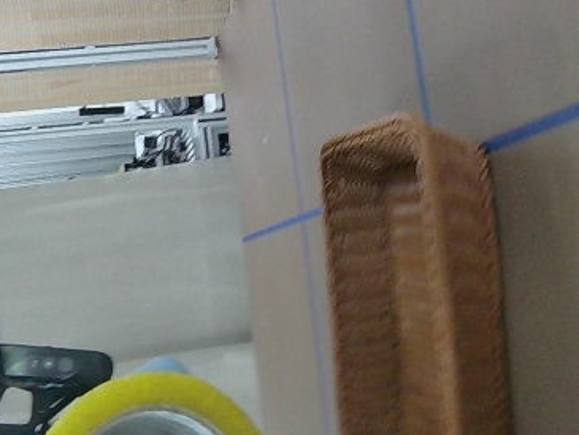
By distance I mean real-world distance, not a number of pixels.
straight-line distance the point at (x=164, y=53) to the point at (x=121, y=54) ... 9 cm
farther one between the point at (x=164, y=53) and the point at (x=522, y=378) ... the point at (x=164, y=53)
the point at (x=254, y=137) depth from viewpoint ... 102 cm
